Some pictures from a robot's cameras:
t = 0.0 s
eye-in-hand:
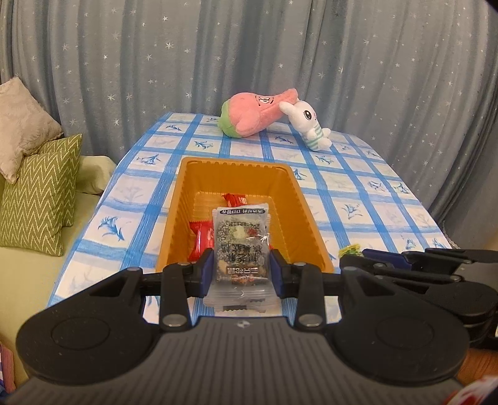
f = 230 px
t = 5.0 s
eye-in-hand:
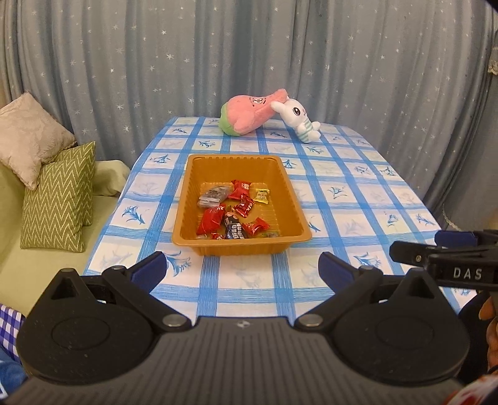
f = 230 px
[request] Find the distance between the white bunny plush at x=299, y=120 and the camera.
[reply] 71.1 cm or so.
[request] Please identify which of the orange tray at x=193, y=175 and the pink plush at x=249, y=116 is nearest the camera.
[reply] I'd say the orange tray.
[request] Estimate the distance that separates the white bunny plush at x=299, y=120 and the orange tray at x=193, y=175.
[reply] Somewhere around 41.3 cm.
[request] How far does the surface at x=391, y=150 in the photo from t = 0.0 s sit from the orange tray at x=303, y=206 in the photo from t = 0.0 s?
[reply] approx 93.3 cm
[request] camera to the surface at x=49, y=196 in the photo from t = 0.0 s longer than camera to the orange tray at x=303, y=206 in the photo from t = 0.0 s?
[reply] Yes
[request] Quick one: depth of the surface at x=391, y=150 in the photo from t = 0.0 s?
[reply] The depth is 98.7 cm.
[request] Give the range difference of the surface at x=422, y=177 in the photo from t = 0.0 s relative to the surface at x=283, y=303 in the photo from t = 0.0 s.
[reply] 77.0 cm.
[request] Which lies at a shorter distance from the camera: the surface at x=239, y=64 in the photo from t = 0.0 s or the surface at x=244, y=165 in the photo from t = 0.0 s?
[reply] Closer: the surface at x=244, y=165 in the photo from t = 0.0 s
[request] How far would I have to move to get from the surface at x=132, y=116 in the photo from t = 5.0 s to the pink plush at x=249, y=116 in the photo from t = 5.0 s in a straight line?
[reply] Somewhere around 60.2 cm.
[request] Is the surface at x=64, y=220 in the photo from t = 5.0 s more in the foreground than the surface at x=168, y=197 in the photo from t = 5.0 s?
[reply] No
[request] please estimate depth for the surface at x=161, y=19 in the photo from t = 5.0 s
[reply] It's 68.9 cm away.
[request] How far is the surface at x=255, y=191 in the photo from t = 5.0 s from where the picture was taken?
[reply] I'd estimate 54.3 cm.
